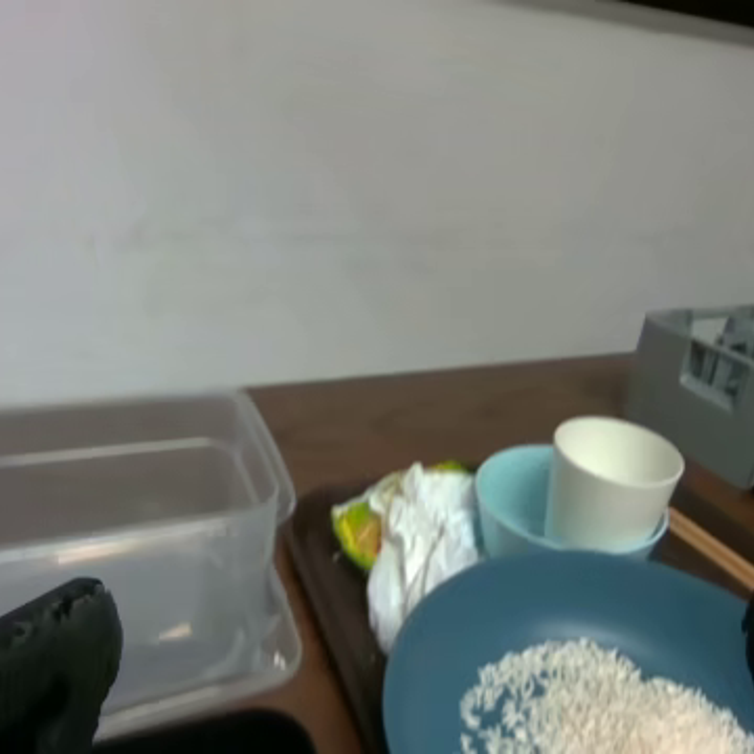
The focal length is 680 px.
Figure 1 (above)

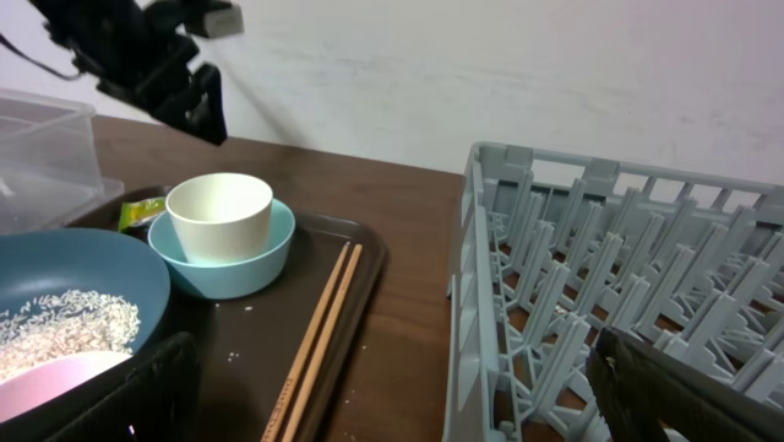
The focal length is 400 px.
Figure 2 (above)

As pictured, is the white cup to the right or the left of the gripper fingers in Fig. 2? left
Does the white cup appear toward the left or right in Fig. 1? right
